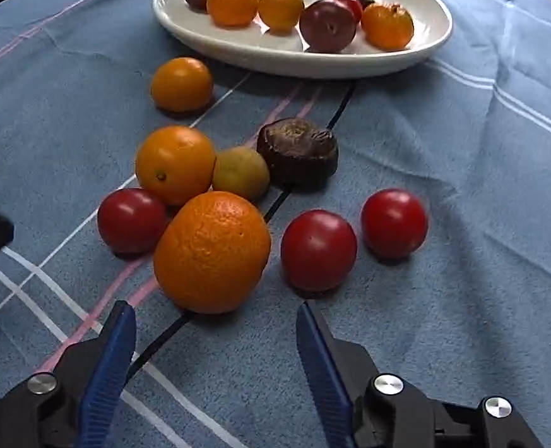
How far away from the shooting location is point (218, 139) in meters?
0.215

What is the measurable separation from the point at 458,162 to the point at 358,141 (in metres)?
0.062

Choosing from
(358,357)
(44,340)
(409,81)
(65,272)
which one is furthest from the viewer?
(409,81)

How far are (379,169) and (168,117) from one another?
0.419ft

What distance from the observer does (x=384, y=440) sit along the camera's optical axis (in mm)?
68

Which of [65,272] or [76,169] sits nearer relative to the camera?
[65,272]

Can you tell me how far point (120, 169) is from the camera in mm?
195

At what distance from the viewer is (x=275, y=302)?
15.4cm

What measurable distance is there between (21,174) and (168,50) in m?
0.153

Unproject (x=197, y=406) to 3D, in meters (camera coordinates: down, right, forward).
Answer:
(0.065, -0.026, 0.126)

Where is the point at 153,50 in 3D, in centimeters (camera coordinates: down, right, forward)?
(-13.8, -9.4, 27.6)

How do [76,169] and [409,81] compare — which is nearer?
[76,169]

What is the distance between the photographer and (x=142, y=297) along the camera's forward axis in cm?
14.9

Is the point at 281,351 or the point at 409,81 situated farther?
the point at 409,81

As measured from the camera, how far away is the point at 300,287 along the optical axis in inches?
5.91

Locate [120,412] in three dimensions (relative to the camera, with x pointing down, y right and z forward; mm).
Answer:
(68, -53, 120)

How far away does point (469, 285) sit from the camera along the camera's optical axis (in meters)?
0.154

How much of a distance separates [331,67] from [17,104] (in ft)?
0.736

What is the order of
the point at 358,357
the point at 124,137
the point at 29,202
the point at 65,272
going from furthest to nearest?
the point at 124,137, the point at 29,202, the point at 65,272, the point at 358,357

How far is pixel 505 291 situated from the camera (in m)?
0.158

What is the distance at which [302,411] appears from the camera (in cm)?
12.8

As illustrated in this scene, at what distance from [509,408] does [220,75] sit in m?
0.254
